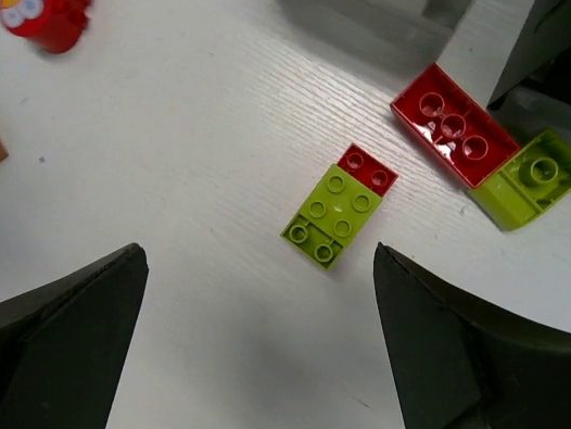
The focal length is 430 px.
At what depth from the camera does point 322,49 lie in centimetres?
25.6

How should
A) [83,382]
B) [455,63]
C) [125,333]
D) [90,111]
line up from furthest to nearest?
[90,111] > [455,63] > [125,333] > [83,382]

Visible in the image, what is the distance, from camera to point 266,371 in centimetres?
26.8

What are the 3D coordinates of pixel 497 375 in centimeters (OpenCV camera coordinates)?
(3.4, 2.6, 6.9)

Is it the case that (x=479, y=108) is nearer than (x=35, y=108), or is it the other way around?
(x=479, y=108)

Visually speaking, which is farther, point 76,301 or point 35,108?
point 35,108

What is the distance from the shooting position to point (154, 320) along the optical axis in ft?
0.92

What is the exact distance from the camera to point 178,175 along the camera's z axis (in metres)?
0.27

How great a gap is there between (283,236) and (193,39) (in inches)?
5.66

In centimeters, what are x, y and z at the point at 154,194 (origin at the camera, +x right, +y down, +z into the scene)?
(-8.6, -1.3, 27.7)

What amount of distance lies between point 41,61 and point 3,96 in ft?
0.13

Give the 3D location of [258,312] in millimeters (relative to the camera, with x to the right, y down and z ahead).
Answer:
(-17, 61, 267)

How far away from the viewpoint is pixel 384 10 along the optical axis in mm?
249

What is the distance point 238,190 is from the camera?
0.877 feet

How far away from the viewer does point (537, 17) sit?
0.687 ft

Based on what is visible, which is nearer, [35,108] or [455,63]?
[455,63]

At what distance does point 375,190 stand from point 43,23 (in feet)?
0.73

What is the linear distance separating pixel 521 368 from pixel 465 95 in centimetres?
18.9

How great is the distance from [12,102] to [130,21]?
0.342 feet

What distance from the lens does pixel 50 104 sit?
0.944ft

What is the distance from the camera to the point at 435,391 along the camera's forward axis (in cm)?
9.5

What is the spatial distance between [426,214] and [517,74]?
0.09 metres

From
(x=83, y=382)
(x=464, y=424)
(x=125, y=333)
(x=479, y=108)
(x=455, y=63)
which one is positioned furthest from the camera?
(x=455, y=63)
